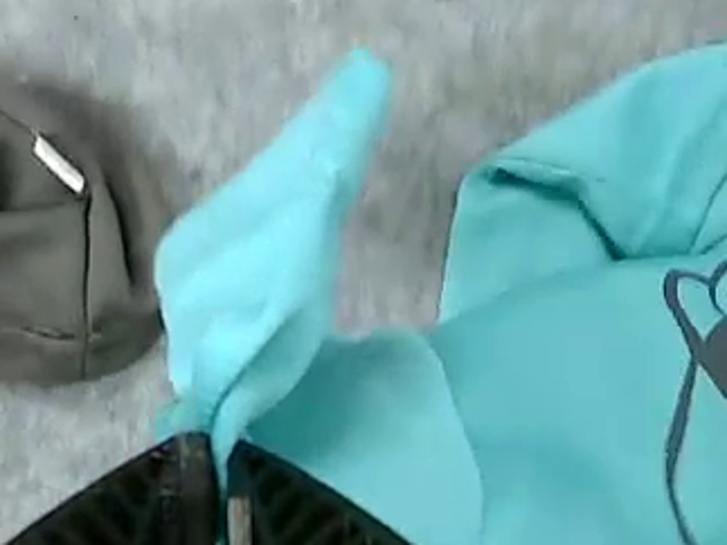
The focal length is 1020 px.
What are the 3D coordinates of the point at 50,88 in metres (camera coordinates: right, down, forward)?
(-0.083, -0.049, 0.266)

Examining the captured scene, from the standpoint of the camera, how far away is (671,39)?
292 millimetres

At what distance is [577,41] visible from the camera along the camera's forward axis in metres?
0.289

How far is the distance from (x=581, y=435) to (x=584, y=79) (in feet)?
0.362

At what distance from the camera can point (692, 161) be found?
0.782 feet

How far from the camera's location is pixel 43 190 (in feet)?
0.792

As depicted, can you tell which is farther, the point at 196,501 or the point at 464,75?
the point at 464,75

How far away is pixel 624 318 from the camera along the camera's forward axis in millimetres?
232

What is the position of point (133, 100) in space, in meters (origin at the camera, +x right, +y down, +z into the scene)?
(-0.061, -0.046, 0.270)

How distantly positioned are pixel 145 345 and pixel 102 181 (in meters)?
0.048

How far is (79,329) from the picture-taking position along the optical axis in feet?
0.831

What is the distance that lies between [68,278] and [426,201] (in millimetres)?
99

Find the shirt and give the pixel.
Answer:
(620,512)

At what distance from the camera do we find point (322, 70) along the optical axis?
279 mm

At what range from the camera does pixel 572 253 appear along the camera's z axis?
9.57 inches

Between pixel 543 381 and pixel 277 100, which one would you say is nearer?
pixel 543 381

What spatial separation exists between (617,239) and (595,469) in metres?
0.053
